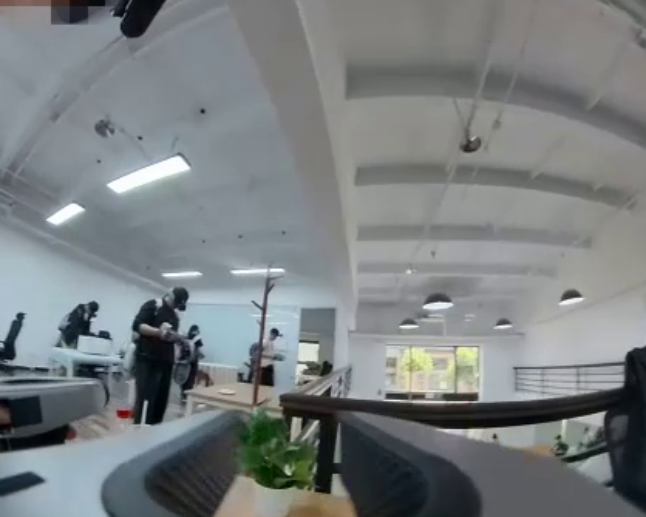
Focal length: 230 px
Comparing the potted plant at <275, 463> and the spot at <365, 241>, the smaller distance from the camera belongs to the potted plant at <275, 463>.
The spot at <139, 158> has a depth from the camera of 9.2ft.
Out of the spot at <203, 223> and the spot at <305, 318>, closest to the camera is the spot at <203, 223>.
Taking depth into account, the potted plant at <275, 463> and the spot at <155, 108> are 11.4ft apart.
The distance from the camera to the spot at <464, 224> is 14.8ft.
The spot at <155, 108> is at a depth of 7.2ft.
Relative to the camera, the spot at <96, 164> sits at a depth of 8.7ft.
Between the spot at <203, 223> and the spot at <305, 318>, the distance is 10.9ft.
